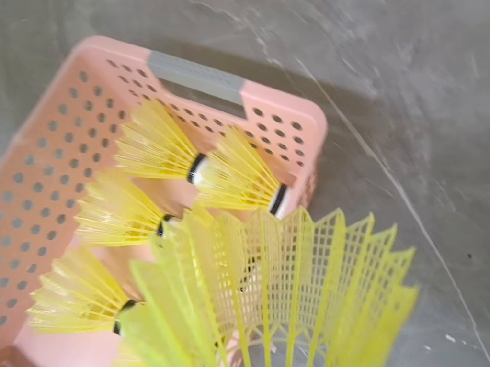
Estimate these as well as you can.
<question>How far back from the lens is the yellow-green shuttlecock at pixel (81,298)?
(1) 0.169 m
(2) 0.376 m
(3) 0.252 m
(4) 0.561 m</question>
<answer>3</answer>
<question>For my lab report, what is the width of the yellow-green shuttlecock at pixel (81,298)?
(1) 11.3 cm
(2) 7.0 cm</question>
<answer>2</answer>
